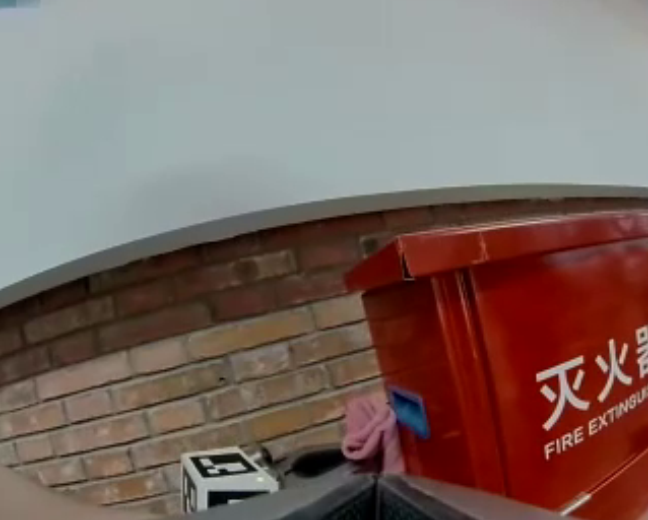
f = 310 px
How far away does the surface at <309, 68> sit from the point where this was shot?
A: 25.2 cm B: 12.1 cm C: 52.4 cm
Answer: C: 52.4 cm
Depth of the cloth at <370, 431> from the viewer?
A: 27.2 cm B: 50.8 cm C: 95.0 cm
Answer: A: 27.2 cm
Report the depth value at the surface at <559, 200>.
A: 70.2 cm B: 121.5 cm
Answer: A: 70.2 cm
